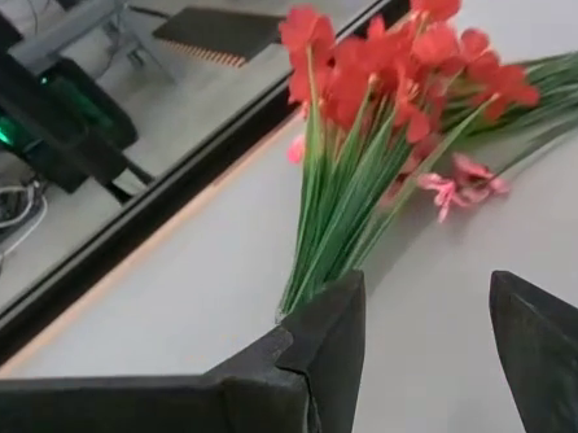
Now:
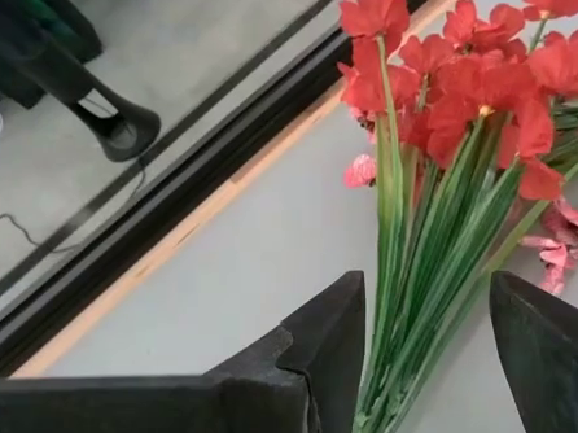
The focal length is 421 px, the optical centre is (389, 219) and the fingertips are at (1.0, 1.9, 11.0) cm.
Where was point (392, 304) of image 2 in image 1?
[308, 228]
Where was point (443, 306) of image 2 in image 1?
[355, 230]
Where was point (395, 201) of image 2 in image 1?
[311, 159]
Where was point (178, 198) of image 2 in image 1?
[165, 200]
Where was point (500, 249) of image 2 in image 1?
[401, 191]
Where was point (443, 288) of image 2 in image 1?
[351, 214]
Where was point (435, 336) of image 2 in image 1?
[351, 251]
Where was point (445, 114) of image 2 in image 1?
[347, 88]
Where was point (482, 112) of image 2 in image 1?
[371, 80]
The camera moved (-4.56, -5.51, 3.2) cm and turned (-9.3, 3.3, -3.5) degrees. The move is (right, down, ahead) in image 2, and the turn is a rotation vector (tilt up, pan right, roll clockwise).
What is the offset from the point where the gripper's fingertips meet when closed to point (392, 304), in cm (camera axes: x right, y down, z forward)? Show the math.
In image 1: (308, 228)
Lens distortion: small
Corrected for the turn = (308, 228) rotated by (9.3, -3.3, 3.5) degrees = (283, 153)
Shift in y = 153 - 304 = -151 px
Pixels from centre = 153 - 219 = -66 px
Depth = (focal length * move down - pixels from centre * move ahead) / shift = (421 * (-5.51) - (-66) * 3.2) / (-151) = (-2319.71 - (-211.2)) / (-151) = -2108.51 / (-151) = 14.0 cm
Right of the camera = (x - centre x) * depth / focal length = (392 - 389) * 14.0 / 421 = 0.1 cm
Down from the camera = (y - centre y) * depth / focal length = (304 - 219) * 14.0 / 421 = 2.8 cm
From the fingertips = (right, down, depth) - fingertips = (0.1, 2.8, 14.0) - (1.0, 1.9, 11.0) = (-0.9, 0.9, 3.0) cm
Would closing now pinch that exact spot? no
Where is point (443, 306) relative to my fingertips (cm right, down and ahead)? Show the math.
In image 1: (355, 230)
Lens distortion: small
Corrected for the turn = (355, 230) rotated by (9.3, -3.3, 3.5) degrees = (331, 158)
Shift in y = 158 - 306 = -148 px
Pixels from centre = 158 - 219 = -61 px
Depth = (focal length * move down - pixels from centre * move ahead) / shift = (421 * (-5.51) - (-61) * 3.2) / (-148) = (-2319.71 - (-195.2)) / (-148) = -2124.51 / (-148) = 14.4 cm
Right of the camera = (x - centre x) * depth / focal length = (443 - 389) * 14.4 / 421 = 1.8 cm
Down from the camera = (y - centre y) * depth / focal length = (306 - 219) * 14.4 / 421 = 3.0 cm
From the fingertips = (right, down, depth) - fingertips = (1.8, 3.0, 14.4) - (1.0, 1.9, 11.0) = (0.8, 1.1, 3.4) cm
Would closing now pinch that exact spot? no
